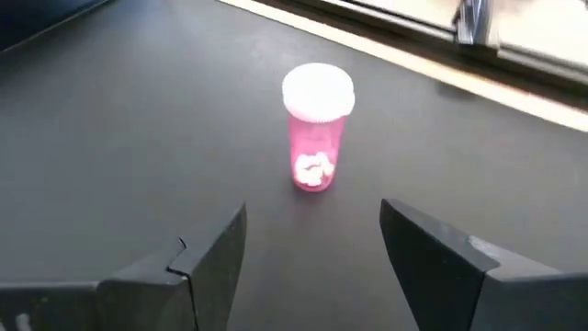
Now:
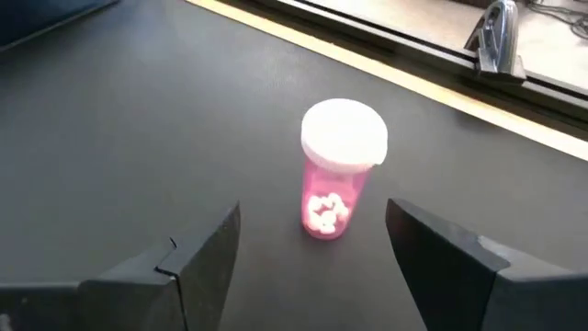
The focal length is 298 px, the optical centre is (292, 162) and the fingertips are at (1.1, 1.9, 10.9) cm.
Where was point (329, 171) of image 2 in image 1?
[307, 123]
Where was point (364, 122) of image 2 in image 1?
[334, 82]
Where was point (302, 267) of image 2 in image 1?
[296, 221]
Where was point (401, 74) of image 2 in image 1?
[389, 49]
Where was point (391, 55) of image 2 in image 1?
[379, 32]
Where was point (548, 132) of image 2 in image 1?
[523, 98]
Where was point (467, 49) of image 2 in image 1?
[450, 24]
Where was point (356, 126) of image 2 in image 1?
[329, 85]
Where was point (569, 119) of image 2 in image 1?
[542, 85]
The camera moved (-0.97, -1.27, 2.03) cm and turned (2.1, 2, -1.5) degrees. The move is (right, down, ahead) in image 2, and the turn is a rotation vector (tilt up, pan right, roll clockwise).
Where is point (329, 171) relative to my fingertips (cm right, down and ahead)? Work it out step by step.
Same point in image 1: (307, 123)
Lens distortion: small
With the camera's turn undone = (307, 123) rotated by (-2.1, -2, 1.5) degrees = (297, 134)
Parallax in y = 134 − 171 = -37 px
Pixels from centre = 134 − 162 = -28 px
Depth = (focal length × move down − pixels from centre × move ahead) / parallax = (298 × (-1.27) − (-28) × 2.03) / (-37) = (-378.46 − (-56.84)) / (-37) = -321.62 / (-37) = 8.7 cm
Right of the camera = (x − centre x) × depth / focal length = (329 − 292) × 8.7 / 298 = 1.1 cm
Down from the camera = (y − centre y) × depth / focal length = (171 − 162) × 8.7 / 298 = 0.3 cm
Offset = (right, down, depth) − fingertips = (1.1, 0.3, 8.7) − (1.1, 1.9, 10.9) = (0.0, -1.6, -2.2) cm
Is that point where the fingertips would close? no
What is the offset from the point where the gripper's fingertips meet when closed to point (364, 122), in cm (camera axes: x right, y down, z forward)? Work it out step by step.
Same point in image 1: (334, 82)
Lens distortion: small
With the camera's turn undone = (334, 82) rotated by (-2.1, -2, 1.5) degrees = (325, 95)
Parallax in x = 325 − 364 = -39 px
Pixels from centre = 325 − 292 = 33 px
Depth = (focal length × move right − pixels from centre × move ahead) / parallax = (298 × (-0.97) − 33 × 2.03) / (-39) = (-289.06 − 66.99) / (-39) = -356.05 / (-39) = 9.1 cm
Right of the camera = (x − centre x) × depth / focal length = (364 − 292) × 9.1 / 298 = 2.2 cm
Down from the camera = (y − centre y) × depth / focal length = (122 − 162) × 9.1 / 298 = -1.2 cm
Offset = (right, down, depth) − fingertips = (2.2, -1.2, 9.1) − (1.1, 1.9, 10.9) = (1.1, -3.1, -1.8) cm
Is that point where the fingertips would close? no
